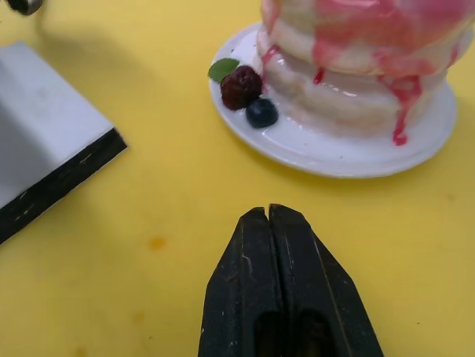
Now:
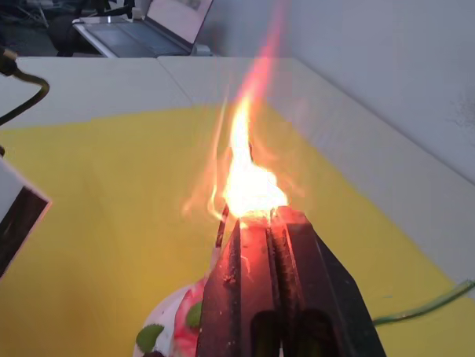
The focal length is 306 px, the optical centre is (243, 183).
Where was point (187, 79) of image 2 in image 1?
out of view
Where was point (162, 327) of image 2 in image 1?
[236, 61]
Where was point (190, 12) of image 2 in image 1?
out of view
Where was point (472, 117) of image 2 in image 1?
out of view
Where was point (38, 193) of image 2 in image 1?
moved
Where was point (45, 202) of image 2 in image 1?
moved
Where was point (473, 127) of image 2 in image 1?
out of view
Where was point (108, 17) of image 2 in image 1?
out of view
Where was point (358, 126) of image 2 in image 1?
out of view
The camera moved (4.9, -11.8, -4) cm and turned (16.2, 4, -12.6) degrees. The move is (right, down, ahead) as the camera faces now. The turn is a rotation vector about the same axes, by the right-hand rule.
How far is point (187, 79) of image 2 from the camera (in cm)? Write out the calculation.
In image 1: out of view, so can't triangulate
Estimated depth: about 56.1 cm
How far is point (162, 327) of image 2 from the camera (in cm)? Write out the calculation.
In image 1: (236, 61)
Lens distortion: small
Corrected for the turn = (236, 61) rotated by (-16.2, -4, 12.6) degrees = (232, 152)
Parallax in y = 152 - 327 = -175 px
Pixels from centre = 152 - 183 = -31 px
Depth = (focal length * move down - pixels from centre * move ahead) / parallax = (306 * (-11.8) - (-31) * (-4)) / (-175) = (-3610.8 - 124) / (-175) = -3734.8 / (-175) = 21.3 cm
